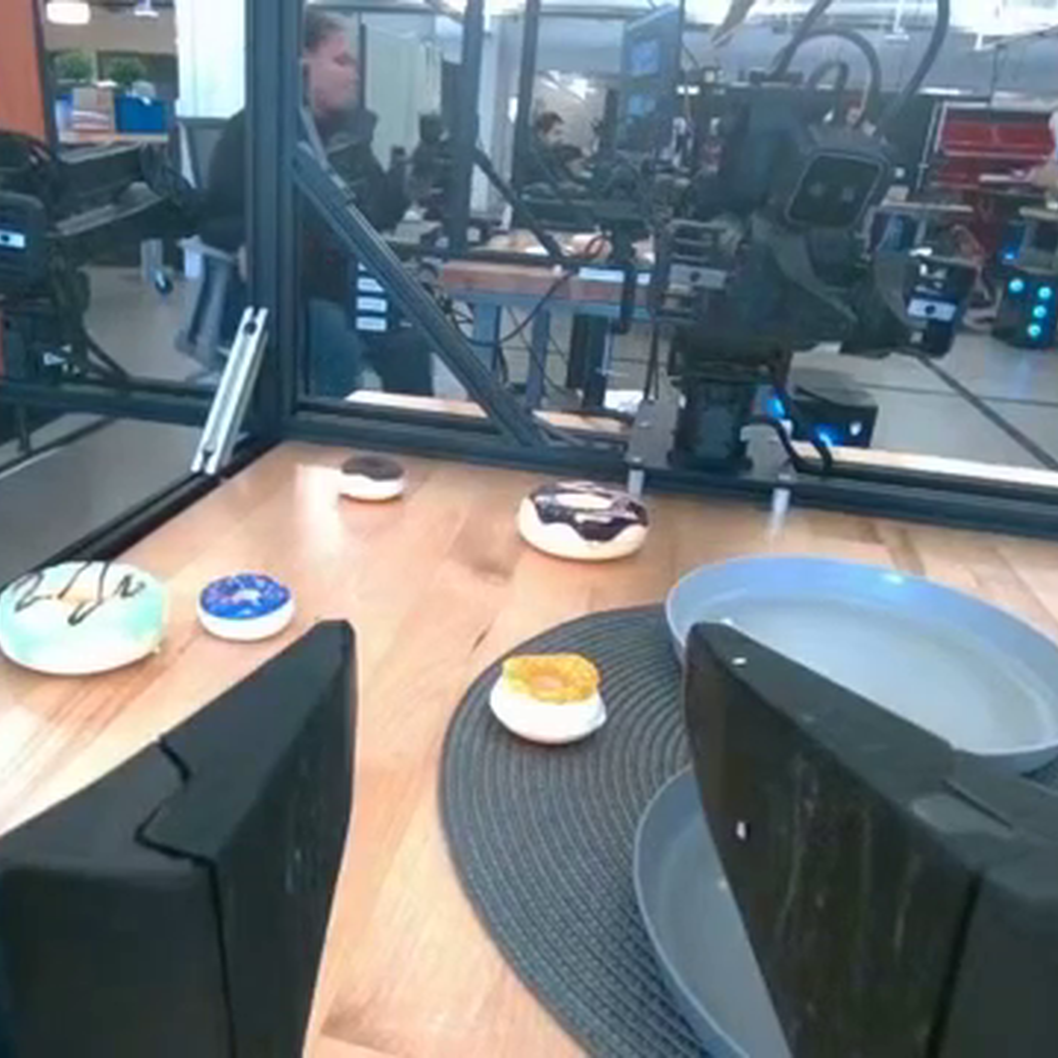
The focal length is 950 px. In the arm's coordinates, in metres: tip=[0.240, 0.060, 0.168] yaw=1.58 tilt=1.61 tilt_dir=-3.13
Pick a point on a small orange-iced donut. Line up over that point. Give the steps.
Small orange-iced donut: at (551, 697)
Where the gripper would land: below the image
Error right in the image ≈ 0.056 m
Error up in the image ≈ 0.269 m
Image right, in the arm's axes = (cos(yaw), sin(yaw)) = (cos(1.58), sin(1.58)) = (-0.009, 1.000)
Image up, in the arm's axes = (-sin(yaw), cos(yaw)) = (-1.000, -0.009)
Move = error right · image right + error up · image up = 0.056 · (-0.009, 1.000) + 0.269 · (-1.000, -0.009) = (-0.270, 0.054) m
New position = tip + move = (0.240, 0.060) + (-0.270, 0.054) = (-0.030, 0.114) m
Length of the move = √((-0.270)² + 0.054²) = 0.275 m
Lined up before the move (within 0.02 m)? 0.275 ≥ 0.02, so no
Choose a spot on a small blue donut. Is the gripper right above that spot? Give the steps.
Small blue donut: at (248, 601)
Where the gripper would land: below the image
Error right in the image ≈ -0.090 m
Error up in the image ≈ 0.365 m
Image right, in the arm's axes = (cos(yaw), sin(yaw)) = (cos(1.58), sin(1.58)) = (-0.009, 1.000)
Image up, in the arm's axes = (-sin(yaw), cos(yaw)) = (-1.000, -0.009)
Move = error right · image right + error up · image up = -0.090 · (-0.009, 1.000) + 0.365 · (-1.000, -0.009) = (-0.364, -0.093) m
New position = tip + move = (0.240, 0.060) + (-0.364, -0.093) = (-0.124, -0.033) m
Length of the move = √((-0.364)² + (-0.093)²) = 0.376 m
Lined up (within 0.02 m)? 0.376 ≥ 0.02, so no
